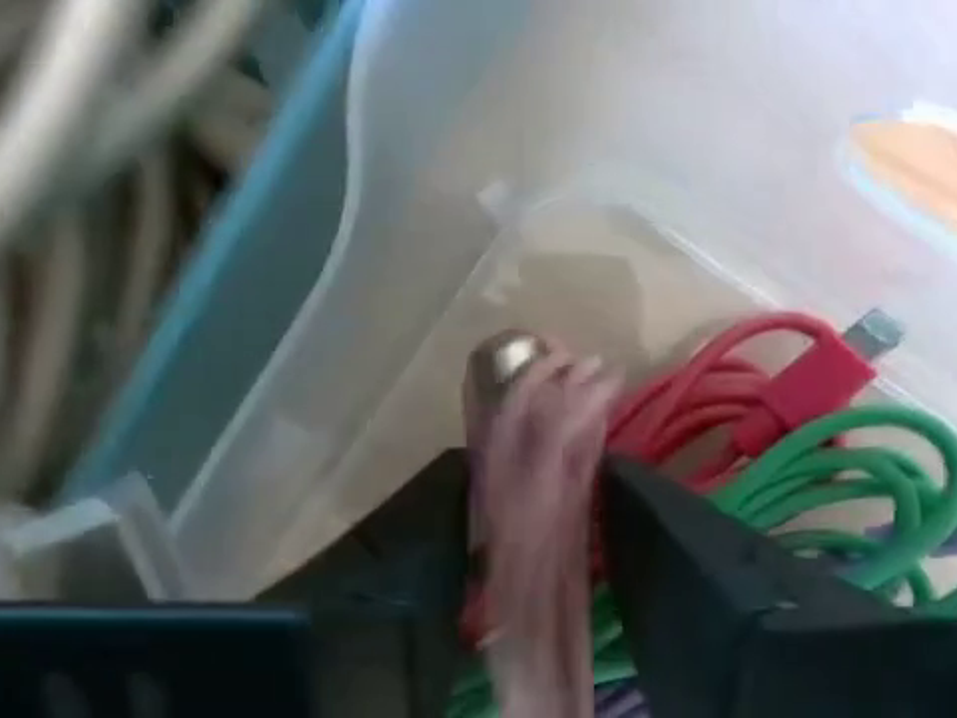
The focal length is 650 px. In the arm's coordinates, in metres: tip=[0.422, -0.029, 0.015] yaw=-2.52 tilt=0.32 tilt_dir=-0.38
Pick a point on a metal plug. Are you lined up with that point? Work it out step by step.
Metal plug: at (509, 359)
Going straight down, the gripper lands at: (532, 477)
Gap right in the image ~ -0.005 m
Gap up in the image ~ 0.019 m
Image right, in the arm's axes = (cos(yaw), sin(yaw)) = (cos(-2.52), sin(-2.52)) = (-0.813, -0.582)
Image up, in the arm's axes = (-sin(yaw), cos(yaw)) = (0.582, -0.813)
Move = gap right * image right + gap up * image up = -0.005 * (-0.813, -0.582) + 0.019 * (0.582, -0.813) = (0.015, -0.013) m
New position = tip + move = (0.422, -0.029) + (0.015, -0.013) = (0.437, -0.042) m
Length of the move = sqrt(0.015**2 + (-0.013)**2) = 0.01985 m
Lined up (within 0.02 m)? 0.01985 < 0.02, so yes
